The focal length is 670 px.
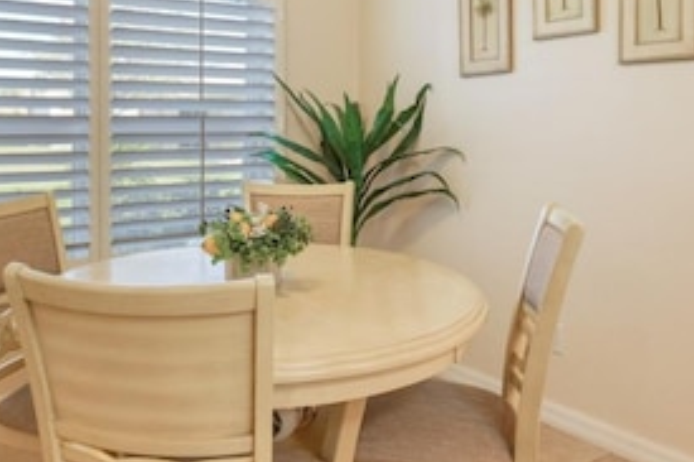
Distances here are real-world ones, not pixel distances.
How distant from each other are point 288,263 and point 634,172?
51.9 inches

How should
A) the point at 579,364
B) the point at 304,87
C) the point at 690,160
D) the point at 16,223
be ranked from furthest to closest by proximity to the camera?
the point at 304,87 → the point at 579,364 → the point at 690,160 → the point at 16,223

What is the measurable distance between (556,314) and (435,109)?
6.06 feet

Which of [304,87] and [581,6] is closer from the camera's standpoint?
[581,6]

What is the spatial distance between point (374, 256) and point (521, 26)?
128 centimetres

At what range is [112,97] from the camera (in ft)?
9.13

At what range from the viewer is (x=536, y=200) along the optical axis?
111 inches

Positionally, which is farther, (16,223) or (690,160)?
(690,160)

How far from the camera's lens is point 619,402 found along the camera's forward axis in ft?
8.69

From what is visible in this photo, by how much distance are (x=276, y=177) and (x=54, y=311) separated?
2.43m

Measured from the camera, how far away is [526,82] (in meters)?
2.79

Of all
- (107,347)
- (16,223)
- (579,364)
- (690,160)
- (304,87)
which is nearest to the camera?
(107,347)

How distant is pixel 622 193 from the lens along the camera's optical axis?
2.52 metres

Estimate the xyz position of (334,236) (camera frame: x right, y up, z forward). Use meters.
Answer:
(-0.05, 0.00, 2.53)

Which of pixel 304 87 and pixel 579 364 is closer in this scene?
pixel 579 364

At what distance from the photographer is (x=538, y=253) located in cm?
173

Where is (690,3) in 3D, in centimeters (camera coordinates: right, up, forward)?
(114, 77, 221)

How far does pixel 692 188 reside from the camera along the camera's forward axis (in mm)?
2325

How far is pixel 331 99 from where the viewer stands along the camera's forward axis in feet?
11.6

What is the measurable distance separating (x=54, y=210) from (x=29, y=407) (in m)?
0.61

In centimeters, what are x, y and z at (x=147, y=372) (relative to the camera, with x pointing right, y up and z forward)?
(-30, -20, 103)

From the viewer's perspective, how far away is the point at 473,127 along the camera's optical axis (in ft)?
9.95

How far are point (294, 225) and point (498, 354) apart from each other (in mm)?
1730
